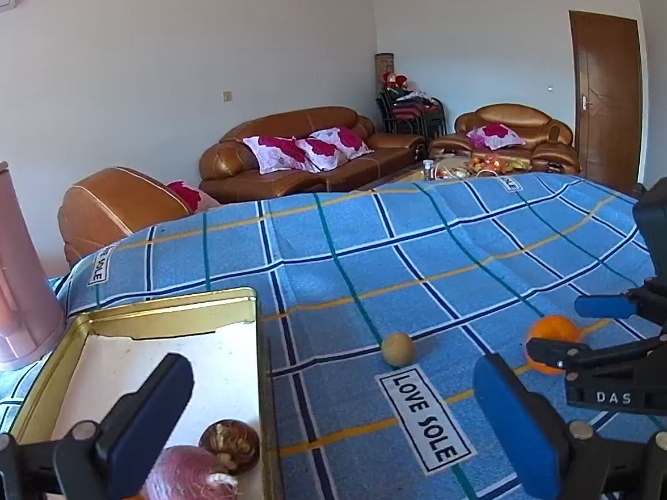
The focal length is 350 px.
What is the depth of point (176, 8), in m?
2.013
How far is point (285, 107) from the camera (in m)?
3.146
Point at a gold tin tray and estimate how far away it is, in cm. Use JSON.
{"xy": [194, 312], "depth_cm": 30.3}
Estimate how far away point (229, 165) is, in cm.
242.2
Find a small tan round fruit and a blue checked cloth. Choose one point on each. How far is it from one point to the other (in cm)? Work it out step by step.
Small tan round fruit: at (399, 351), depth ≈ 25.8 cm
Blue checked cloth: at (450, 263), depth ≈ 39.2 cm
Gap in the image plane ≈ 10.9 cm
Depth gap = 39.2 - 25.8 = 13.4 cm
Straight-line distance = sqrt(gap in the image plane^2 + depth gap^2) = sqrt(10.9^2 + 13.4^2) = 17.3 cm
